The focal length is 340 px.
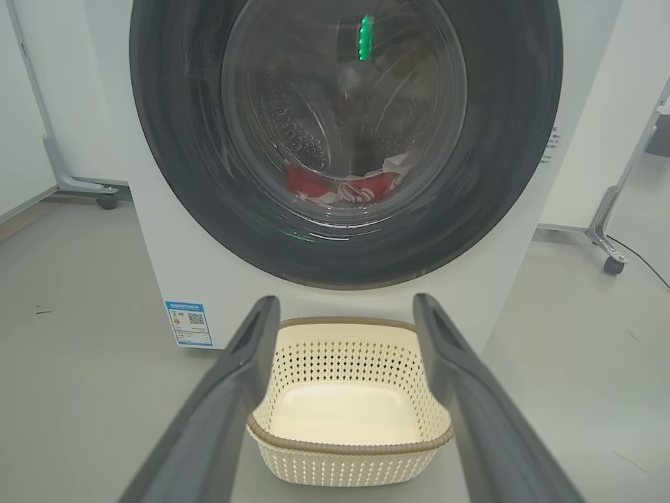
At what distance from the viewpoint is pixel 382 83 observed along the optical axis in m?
0.427

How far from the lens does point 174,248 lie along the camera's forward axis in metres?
0.492

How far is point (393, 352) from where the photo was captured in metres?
0.531

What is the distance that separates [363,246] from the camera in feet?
1.530

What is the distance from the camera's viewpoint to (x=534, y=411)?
1.957 ft

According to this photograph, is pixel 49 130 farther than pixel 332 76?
Yes

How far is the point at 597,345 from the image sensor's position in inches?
30.08

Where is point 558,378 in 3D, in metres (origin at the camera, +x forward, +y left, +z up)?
(0.682, -0.467, -0.265)

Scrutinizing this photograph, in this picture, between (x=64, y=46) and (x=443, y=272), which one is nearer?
(x=443, y=272)

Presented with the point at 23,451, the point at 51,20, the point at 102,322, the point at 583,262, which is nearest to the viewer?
the point at 23,451

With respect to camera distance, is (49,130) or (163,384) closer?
(163,384)

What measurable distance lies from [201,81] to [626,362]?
0.974 m

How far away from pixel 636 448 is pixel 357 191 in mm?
682

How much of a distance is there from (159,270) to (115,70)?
26.5cm

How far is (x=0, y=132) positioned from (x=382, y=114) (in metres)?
0.918

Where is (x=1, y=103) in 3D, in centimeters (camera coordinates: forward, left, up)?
(77.7, 77.6, 34.5)

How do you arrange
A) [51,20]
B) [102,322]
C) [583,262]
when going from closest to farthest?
[102,322] < [51,20] < [583,262]

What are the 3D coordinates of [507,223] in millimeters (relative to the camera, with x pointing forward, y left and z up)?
(457, -233, 37)

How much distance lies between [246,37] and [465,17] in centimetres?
22.8

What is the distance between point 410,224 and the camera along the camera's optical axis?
45.4cm

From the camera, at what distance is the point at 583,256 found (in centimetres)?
108.9

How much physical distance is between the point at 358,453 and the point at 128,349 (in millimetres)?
415

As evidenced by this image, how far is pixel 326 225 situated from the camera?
47.5 cm
